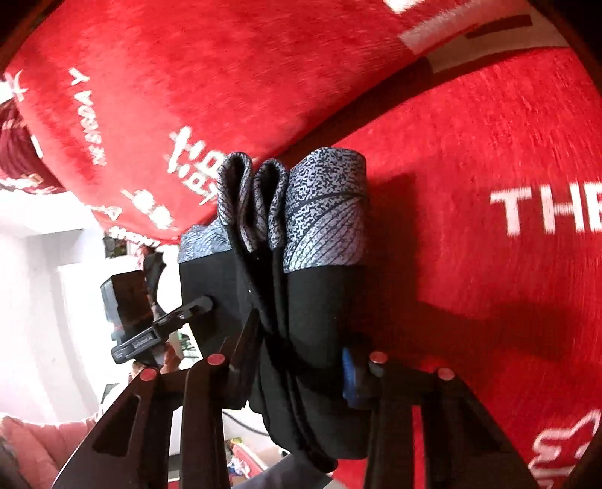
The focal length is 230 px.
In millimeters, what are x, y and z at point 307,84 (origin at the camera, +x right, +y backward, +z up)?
(7, -133, 123)

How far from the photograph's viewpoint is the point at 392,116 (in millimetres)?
153

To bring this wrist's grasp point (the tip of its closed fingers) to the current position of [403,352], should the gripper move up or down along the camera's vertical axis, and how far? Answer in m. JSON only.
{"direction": "down", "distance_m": 0.035}

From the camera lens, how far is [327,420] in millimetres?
98

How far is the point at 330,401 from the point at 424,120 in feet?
0.63

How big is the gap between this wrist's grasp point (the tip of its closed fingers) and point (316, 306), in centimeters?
3.8

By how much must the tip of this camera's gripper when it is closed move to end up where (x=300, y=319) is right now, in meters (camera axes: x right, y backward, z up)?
(0.000, 0.031, 0.009)

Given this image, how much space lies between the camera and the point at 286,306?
10.7 cm

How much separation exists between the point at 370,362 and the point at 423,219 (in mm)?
107

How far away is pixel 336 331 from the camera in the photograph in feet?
0.31

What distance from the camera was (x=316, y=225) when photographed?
0.10 metres

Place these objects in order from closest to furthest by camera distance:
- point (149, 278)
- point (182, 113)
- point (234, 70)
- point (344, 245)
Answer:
point (344, 245), point (234, 70), point (182, 113), point (149, 278)

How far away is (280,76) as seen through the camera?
5.11 inches

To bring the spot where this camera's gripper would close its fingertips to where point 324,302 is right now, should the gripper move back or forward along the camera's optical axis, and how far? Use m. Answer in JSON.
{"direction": "back", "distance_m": 0.035}

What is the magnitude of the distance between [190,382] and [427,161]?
180mm

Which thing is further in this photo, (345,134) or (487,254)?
(345,134)

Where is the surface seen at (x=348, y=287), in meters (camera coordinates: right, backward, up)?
(0.021, -0.095, -0.013)

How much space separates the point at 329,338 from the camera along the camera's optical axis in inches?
3.78

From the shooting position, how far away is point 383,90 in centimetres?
15.6

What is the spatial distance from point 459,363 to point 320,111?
214 millimetres

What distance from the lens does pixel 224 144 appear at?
0.22 metres

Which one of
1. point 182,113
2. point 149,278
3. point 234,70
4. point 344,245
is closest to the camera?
point 344,245

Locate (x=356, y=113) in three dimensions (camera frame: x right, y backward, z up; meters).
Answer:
(0.054, -0.183, 0.133)

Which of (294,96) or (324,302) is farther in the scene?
(294,96)

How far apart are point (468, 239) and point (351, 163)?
0.09 meters

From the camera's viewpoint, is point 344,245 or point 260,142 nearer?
point 344,245
